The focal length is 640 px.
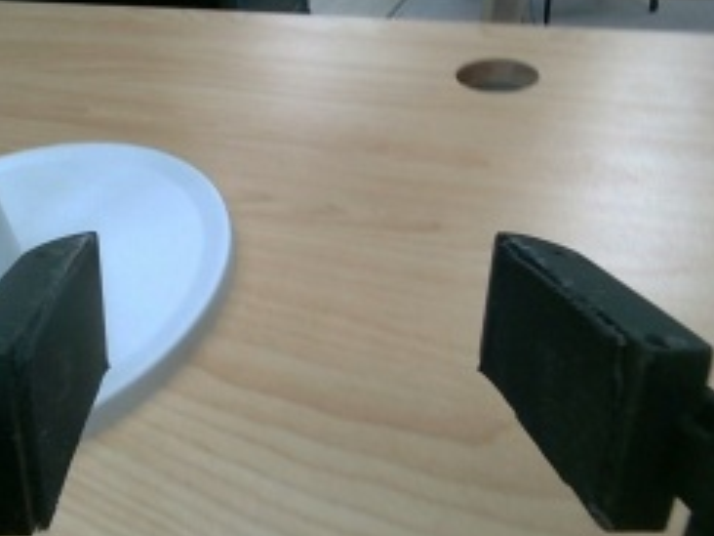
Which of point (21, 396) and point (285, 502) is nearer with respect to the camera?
point (21, 396)

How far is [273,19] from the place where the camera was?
51.1 centimetres

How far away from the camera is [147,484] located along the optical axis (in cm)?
19.9

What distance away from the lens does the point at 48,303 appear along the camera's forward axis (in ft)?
0.250

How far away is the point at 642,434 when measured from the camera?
0.078 meters

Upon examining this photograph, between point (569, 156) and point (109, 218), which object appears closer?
point (109, 218)

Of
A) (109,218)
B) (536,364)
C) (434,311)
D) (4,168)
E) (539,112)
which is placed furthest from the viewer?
(539,112)

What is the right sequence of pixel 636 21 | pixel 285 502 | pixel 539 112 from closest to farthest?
pixel 285 502
pixel 539 112
pixel 636 21

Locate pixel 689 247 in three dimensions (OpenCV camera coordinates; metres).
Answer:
(0.134, -0.009, 0.282)

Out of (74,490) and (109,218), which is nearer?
(74,490)

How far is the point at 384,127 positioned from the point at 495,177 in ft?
0.250

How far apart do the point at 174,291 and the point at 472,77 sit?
0.249m

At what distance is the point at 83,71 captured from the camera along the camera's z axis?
1.485 ft

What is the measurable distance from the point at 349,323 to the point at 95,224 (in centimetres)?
13.3

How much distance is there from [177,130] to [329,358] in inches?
8.07

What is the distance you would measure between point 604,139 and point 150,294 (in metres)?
0.244

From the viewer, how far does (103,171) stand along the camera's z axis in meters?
0.323

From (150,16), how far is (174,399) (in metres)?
0.427

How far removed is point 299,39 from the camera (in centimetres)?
47.2

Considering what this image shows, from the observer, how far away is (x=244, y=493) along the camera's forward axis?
198mm

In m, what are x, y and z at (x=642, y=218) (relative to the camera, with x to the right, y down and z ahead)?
(0.122, -0.022, 0.298)

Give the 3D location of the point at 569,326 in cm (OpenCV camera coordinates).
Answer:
(2.7, 0.7, 8.7)

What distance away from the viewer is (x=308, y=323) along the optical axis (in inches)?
9.97
